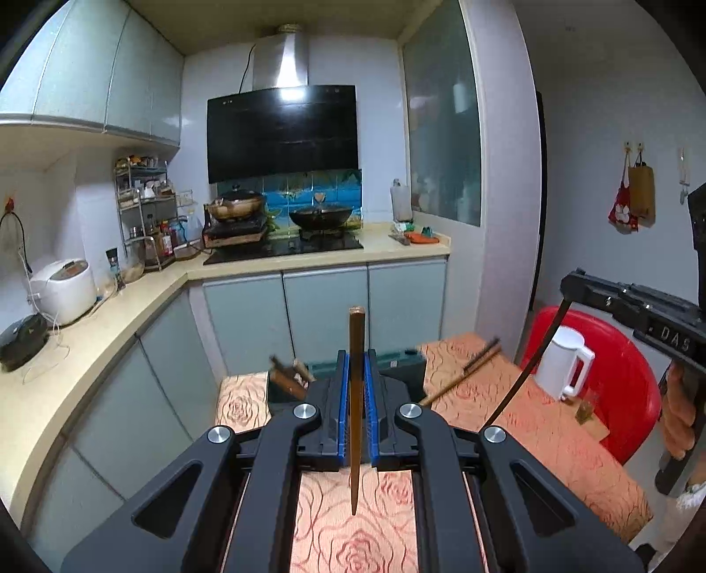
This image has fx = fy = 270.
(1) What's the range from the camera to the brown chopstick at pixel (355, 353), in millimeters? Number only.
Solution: 113
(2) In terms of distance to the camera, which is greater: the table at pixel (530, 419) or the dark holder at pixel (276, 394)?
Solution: table
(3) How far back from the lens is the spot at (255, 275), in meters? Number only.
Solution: 1.10
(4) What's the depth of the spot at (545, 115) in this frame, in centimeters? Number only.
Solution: 150
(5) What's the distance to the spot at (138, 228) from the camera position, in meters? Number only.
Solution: 1.02
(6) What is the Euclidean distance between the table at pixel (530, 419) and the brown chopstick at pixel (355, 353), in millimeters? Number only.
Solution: 489
